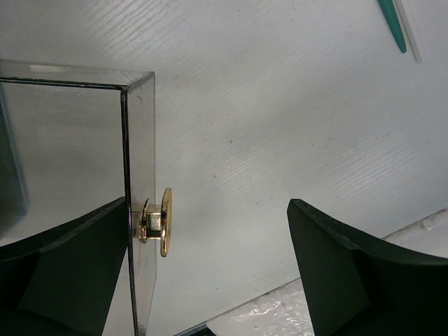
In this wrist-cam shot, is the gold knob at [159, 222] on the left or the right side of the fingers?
Left, as far as I can tell.
